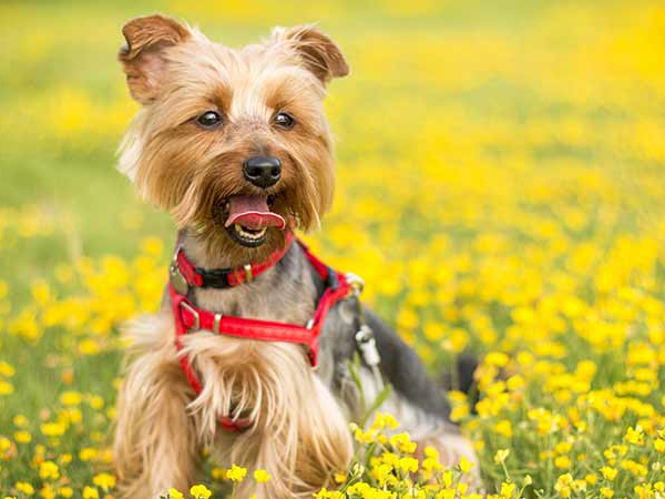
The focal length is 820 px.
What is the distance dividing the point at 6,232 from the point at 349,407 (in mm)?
4604

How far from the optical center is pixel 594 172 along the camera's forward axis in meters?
9.29

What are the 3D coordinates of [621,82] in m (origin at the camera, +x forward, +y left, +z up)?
(15.19, -5.40, 3.12)

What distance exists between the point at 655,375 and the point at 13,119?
9.94 meters

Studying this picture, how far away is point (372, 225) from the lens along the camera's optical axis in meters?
7.84

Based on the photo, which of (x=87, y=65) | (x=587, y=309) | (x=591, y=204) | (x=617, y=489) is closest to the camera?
(x=617, y=489)

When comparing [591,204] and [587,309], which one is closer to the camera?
[587,309]

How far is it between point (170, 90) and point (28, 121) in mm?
9037

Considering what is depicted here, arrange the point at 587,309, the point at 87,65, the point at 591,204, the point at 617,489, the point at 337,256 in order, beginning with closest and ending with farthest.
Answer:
1. the point at 617,489
2. the point at 587,309
3. the point at 337,256
4. the point at 591,204
5. the point at 87,65

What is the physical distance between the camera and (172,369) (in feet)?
11.5

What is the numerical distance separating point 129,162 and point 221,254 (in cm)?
58

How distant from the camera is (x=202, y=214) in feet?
10.7

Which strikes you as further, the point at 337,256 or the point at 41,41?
the point at 41,41

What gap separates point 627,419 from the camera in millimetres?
3726

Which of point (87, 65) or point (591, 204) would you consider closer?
point (591, 204)

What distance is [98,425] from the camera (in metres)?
4.22

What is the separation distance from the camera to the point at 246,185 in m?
3.12

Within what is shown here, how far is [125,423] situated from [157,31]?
1.68m

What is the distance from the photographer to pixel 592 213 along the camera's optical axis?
782 cm

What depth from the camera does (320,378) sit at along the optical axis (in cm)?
353

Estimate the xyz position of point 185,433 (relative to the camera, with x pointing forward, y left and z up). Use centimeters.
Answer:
(361, 64, -81)

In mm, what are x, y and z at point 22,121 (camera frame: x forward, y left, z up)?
(11537, 4322, 1787)

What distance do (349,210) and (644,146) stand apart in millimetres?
4701
